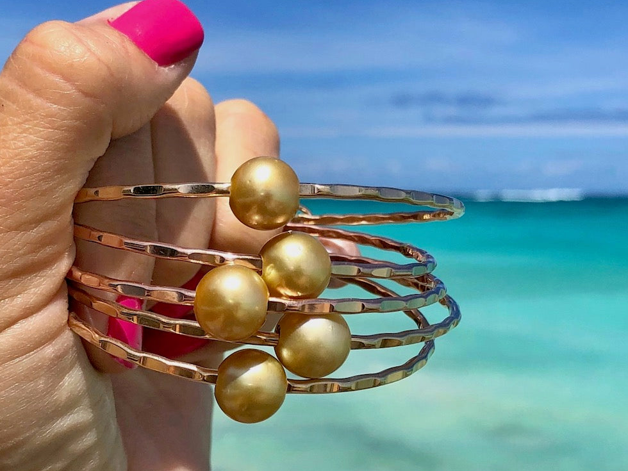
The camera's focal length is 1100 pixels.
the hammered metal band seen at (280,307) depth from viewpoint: 7.0 inches.
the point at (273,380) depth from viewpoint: 7.1 inches.
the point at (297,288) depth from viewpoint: 7.0 inches.
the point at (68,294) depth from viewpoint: 7.8 inches.
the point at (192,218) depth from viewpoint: 8.7 inches.
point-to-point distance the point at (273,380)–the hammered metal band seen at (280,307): 0.5 inches.
